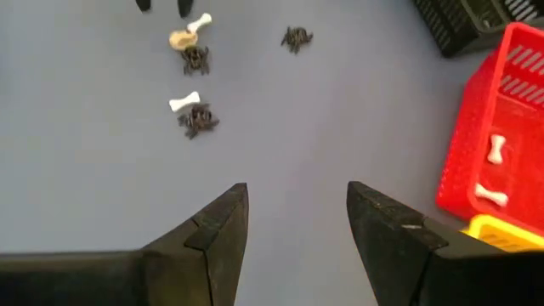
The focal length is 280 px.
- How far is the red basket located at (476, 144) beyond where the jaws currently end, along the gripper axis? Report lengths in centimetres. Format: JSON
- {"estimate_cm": 7.4}
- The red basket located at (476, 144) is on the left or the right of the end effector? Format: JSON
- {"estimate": "right"}
